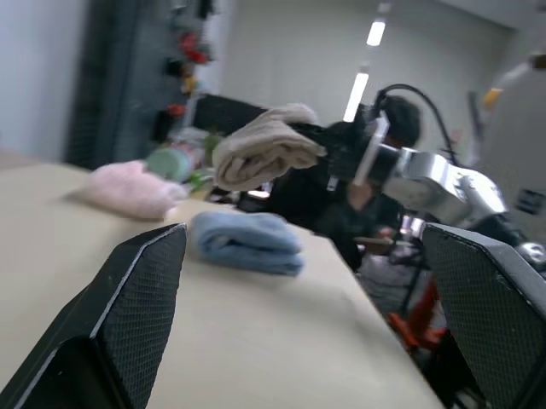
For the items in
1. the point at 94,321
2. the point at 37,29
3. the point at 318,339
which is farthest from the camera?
the point at 37,29

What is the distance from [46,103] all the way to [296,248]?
2.767ft

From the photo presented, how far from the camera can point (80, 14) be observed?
3.093 feet

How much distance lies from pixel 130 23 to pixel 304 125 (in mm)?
809

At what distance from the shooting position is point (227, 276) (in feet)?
1.321

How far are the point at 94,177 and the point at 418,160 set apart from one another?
0.450m

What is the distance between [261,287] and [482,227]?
9.73 inches

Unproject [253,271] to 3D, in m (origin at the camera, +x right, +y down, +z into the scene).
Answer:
(-0.025, 0.086, 0.440)

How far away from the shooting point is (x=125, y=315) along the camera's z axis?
0.210 ft

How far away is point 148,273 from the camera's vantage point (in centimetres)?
7.5

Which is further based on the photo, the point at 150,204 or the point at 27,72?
the point at 27,72

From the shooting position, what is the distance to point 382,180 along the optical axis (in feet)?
1.259

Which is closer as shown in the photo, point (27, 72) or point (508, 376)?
point (508, 376)

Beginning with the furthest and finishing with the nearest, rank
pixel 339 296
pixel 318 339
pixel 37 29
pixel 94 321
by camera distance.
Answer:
pixel 37 29 → pixel 339 296 → pixel 318 339 → pixel 94 321

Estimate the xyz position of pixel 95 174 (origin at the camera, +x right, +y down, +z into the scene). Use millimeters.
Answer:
(-268, -48, 508)

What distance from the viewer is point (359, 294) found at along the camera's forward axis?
45.7 centimetres

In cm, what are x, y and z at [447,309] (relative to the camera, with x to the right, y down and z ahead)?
(4.5, 2.7, 8.6)

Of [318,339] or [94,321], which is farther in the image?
[318,339]

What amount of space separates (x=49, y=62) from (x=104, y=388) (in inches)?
41.74

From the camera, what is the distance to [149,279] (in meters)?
0.075

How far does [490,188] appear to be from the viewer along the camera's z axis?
367mm

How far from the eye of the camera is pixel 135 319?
0.221 ft

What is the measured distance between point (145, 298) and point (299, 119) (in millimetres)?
355
